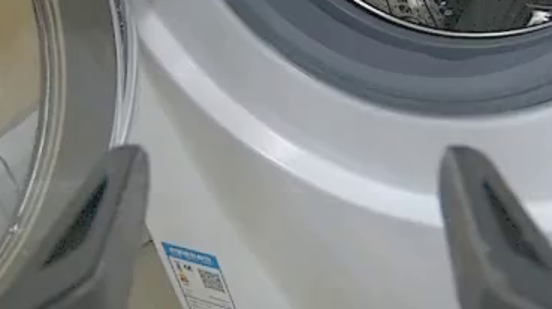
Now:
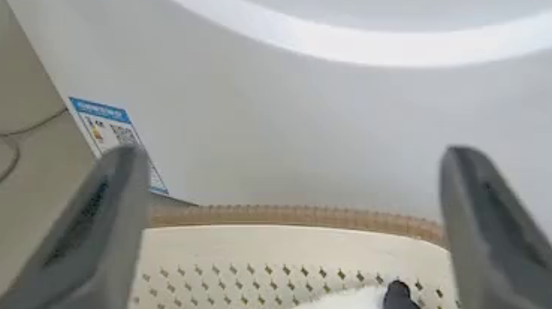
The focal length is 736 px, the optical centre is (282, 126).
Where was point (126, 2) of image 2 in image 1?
[232, 164]
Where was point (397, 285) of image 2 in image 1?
out of view
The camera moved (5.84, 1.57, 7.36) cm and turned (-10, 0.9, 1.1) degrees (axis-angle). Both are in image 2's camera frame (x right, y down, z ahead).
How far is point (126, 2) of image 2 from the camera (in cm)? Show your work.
Same point in image 1: (232, 164)
Lens distortion: small
With the camera's turn undone = (232, 164) rotated by (10, -0.9, -1.1) degrees = (220, 36)
Disparity in x = 220 − 126 = 94 px
Pixels from centre = 220 − 282 = -62 px
Depth = (focal length × move right − pixels from centre × move ahead) / disparity = (736 × 5.84 − (-62) × 7.36) / 94 = (4298.24 − (-456.32)) / 94 = 4754.56 / 94 = 50.6 cm
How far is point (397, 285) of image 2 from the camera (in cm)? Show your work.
Same point in image 1: out of view, so can't triangulate
Depth by eye ≈ 44.3 cm
